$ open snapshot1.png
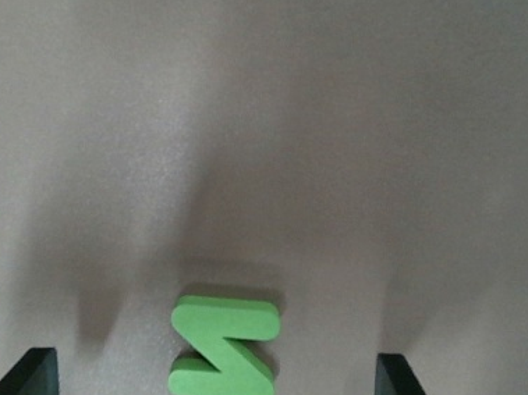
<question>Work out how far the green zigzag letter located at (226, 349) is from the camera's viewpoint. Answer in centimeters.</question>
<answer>16.1</answer>
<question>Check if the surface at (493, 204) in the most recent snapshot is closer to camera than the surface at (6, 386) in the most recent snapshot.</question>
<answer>No</answer>
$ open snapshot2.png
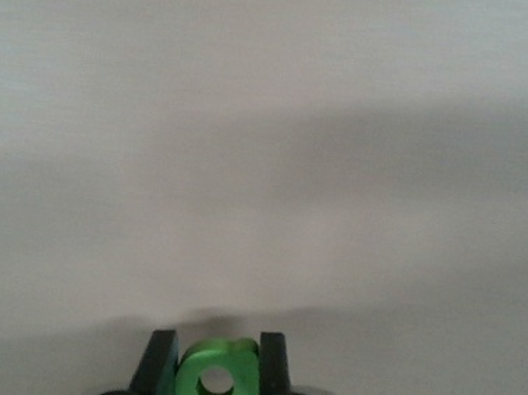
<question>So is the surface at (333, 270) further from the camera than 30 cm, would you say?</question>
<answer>No</answer>
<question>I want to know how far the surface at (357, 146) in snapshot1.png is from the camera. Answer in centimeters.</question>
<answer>15.5</answer>
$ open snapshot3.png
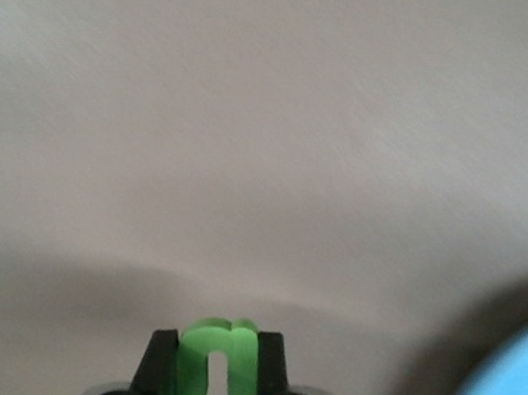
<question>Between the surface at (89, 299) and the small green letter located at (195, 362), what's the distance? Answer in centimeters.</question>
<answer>7.0</answer>
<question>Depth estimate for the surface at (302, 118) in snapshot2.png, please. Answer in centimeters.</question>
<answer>16.9</answer>
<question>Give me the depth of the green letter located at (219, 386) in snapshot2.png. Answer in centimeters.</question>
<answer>17.4</answer>
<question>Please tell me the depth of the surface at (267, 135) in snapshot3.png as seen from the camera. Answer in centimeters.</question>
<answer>20.3</answer>
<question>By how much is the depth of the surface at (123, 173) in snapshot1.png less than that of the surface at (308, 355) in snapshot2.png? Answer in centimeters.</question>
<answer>2.4</answer>
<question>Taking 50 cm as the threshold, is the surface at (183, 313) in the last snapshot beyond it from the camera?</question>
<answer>No</answer>
